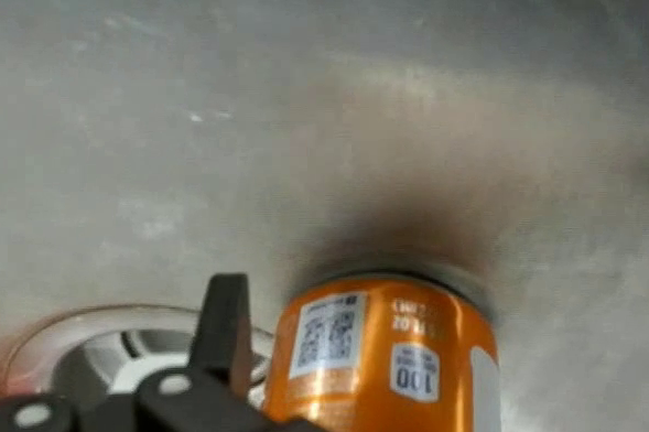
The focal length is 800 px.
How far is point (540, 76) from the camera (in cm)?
15.4
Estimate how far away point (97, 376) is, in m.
0.289
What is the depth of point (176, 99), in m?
0.164
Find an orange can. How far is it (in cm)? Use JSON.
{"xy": [390, 373], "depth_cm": 17.2}
